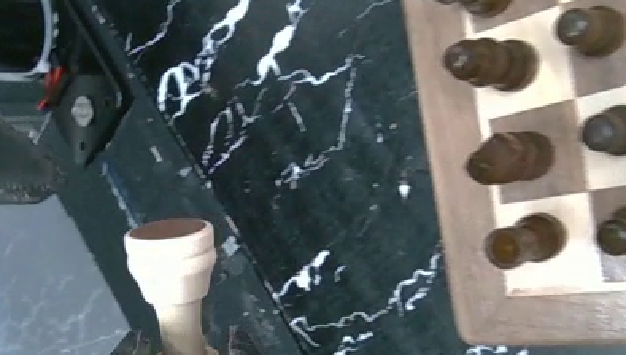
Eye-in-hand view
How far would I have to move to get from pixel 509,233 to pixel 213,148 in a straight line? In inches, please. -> Roughly 7.8 inches.
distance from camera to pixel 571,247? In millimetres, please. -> Maybe 244 millimetres.
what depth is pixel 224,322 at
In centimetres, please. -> Its depth is about 38.8 centimetres.
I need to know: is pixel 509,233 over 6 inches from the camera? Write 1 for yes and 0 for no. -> 1
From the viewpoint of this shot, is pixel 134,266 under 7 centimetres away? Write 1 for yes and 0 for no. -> 0
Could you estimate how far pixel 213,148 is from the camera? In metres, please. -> Roughly 0.382 metres.
